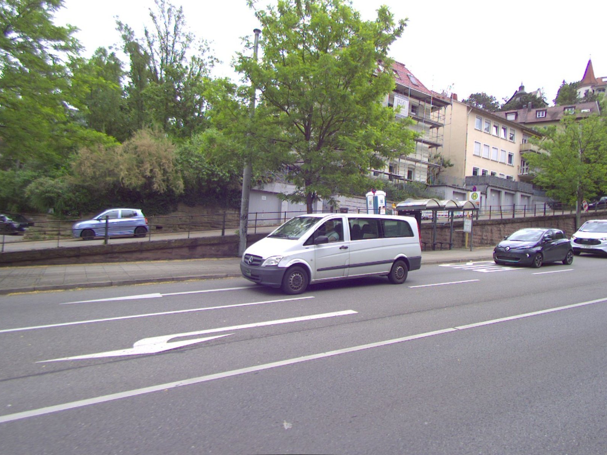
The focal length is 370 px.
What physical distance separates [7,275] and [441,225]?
21150 mm

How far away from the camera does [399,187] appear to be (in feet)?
115

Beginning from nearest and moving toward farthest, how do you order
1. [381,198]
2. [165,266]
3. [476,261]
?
[165,266] → [476,261] → [381,198]

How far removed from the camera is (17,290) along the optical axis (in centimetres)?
823

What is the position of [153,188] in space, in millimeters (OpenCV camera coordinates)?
(-8938, -2241, 22088)

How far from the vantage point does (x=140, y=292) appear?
820 centimetres

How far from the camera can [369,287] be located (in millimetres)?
9397

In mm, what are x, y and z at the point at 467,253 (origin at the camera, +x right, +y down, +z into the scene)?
(7733, 1200, 17722)

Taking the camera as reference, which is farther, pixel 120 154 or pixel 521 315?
pixel 120 154

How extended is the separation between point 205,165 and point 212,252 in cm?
811

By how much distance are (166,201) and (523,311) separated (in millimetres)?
20139

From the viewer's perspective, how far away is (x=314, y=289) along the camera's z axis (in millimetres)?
8873

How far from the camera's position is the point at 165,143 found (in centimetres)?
2137

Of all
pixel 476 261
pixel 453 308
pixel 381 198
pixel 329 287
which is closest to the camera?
pixel 453 308

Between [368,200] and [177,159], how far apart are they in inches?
558

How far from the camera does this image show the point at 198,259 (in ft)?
44.4

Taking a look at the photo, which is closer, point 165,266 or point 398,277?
point 398,277

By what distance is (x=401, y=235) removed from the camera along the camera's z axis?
34.7 feet

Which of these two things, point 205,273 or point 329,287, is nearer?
point 329,287

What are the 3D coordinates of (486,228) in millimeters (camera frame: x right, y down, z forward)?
(12324, 58, 25471)

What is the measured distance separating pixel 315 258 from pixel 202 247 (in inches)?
295

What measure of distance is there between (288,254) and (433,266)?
24.3ft

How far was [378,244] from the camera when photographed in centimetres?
1006
